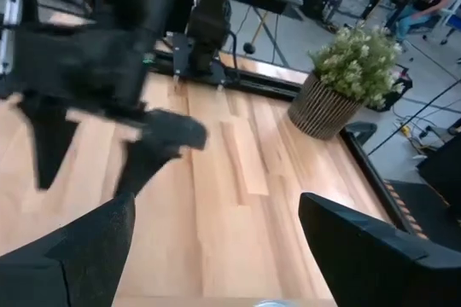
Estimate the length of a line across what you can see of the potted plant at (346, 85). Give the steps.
Actual span ~ 14.4 cm
Edges: (320, 50), (362, 106)
Apparent span = sqrt((362 - 320)**2 + (106 - 50)**2) = 70 px
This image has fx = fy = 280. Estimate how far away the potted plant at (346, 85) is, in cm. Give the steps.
Depth = focal length * actual span / apparent span = 280 * 14.4 / 70 = 57.6 cm
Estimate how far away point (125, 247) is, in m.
0.09
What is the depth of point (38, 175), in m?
0.25
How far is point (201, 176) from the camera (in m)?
0.46
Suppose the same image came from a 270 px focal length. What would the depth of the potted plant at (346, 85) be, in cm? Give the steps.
Depth = focal length * actual span / apparent span = 270 * 14.4 / 70 = 55.5 cm
